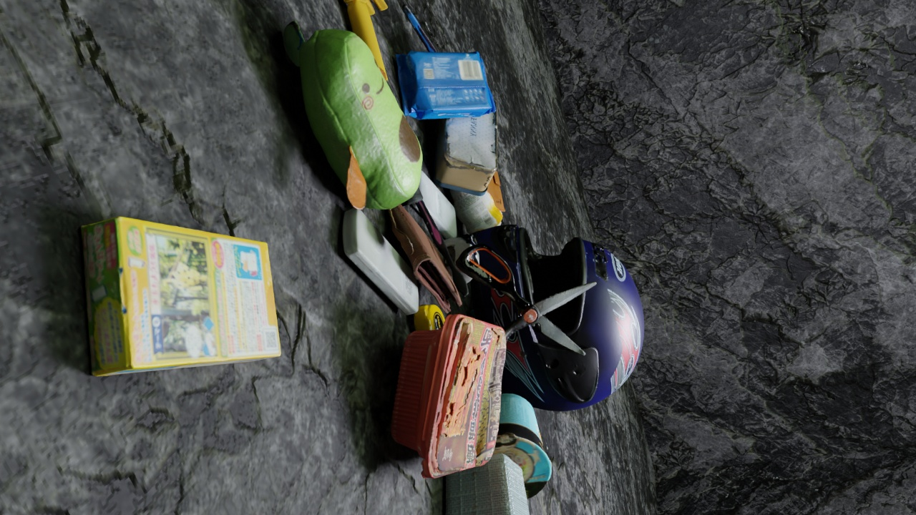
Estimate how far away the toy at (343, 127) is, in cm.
67.2
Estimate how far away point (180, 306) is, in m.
0.41
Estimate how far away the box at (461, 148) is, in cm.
100.4
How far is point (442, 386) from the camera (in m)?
0.67
